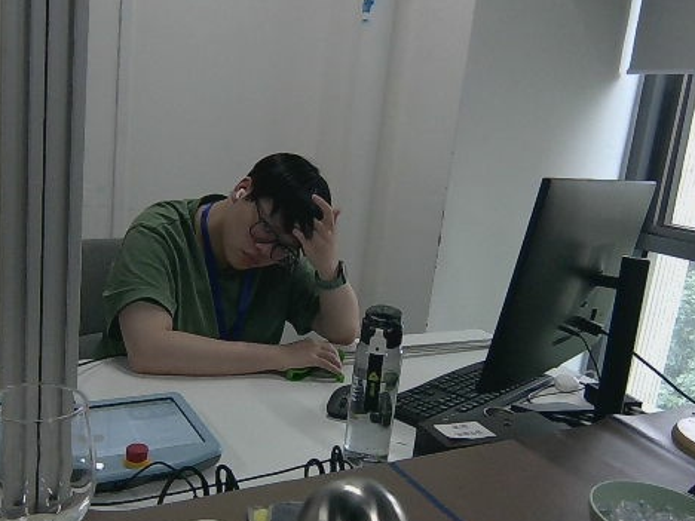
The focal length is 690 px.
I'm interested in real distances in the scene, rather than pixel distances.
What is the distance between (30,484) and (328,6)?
2.58 meters

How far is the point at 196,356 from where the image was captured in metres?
1.28

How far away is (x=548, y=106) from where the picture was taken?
256.9 centimetres

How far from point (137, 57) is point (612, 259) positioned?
5.947 ft

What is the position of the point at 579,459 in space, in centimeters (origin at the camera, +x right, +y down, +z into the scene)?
(30.1, 25.9, 90.7)

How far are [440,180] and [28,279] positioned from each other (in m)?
1.98

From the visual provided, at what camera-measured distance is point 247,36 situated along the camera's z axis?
258.4 centimetres

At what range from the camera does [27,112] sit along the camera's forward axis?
0.52m

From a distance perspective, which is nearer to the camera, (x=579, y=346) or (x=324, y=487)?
(x=324, y=487)

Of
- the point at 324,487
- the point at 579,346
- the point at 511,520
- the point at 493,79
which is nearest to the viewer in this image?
the point at 324,487

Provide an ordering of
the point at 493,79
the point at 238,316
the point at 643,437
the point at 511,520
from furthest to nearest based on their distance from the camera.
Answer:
the point at 493,79 → the point at 238,316 → the point at 643,437 → the point at 511,520

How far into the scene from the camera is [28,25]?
0.51m

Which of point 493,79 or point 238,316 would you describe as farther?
point 493,79

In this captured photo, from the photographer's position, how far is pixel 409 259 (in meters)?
2.55

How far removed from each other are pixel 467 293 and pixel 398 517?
2.45 m

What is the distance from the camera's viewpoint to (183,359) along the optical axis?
127.6 cm

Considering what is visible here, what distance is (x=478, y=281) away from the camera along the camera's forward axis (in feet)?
8.49

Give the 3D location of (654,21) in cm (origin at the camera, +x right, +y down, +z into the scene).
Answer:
(110.8, -86.6, 260.5)

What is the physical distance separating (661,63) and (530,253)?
1995 millimetres

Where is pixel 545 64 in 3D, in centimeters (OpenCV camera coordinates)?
(69.7, -69.1, 251.3)

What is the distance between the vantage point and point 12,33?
1.651 ft

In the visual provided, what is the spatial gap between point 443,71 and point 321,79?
585 millimetres
